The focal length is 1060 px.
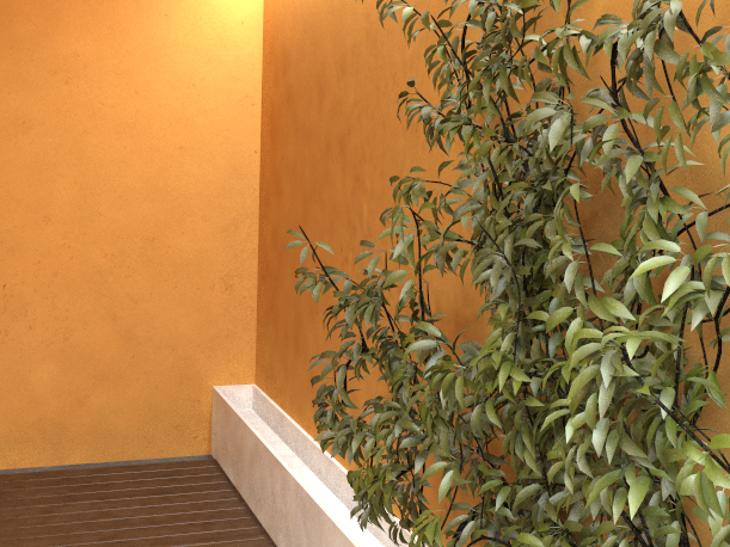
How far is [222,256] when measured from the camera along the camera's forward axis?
6027 mm

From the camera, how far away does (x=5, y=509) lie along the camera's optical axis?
5.14m

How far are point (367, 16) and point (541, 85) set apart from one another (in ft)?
6.66

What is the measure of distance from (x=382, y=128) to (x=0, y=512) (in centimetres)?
265

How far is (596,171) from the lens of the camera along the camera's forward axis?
8.98 ft

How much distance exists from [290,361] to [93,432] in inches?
50.5

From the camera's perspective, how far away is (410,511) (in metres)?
3.32

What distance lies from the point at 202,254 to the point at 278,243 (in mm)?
566

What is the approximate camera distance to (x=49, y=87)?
18.3ft

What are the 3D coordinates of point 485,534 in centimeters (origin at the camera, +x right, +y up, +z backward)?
(38, -82, -339)

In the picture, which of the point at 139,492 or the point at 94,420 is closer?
the point at 139,492

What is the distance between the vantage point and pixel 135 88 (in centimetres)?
574

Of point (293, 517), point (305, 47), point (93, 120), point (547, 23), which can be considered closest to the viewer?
point (547, 23)

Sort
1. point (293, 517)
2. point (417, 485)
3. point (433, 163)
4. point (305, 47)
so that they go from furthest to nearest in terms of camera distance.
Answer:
point (305, 47) > point (293, 517) > point (433, 163) > point (417, 485)

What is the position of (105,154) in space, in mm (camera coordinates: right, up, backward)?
(-1415, 649, -5730)

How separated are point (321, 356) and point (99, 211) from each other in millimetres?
2776

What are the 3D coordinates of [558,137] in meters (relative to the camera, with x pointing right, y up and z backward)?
(0.38, 0.27, -2.10)

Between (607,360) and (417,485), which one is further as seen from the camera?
(417,485)

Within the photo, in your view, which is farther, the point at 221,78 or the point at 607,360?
the point at 221,78

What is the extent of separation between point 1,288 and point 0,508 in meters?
1.17

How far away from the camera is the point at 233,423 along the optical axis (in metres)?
5.61

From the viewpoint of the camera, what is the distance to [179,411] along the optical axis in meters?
6.06

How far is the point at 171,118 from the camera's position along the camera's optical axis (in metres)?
5.83
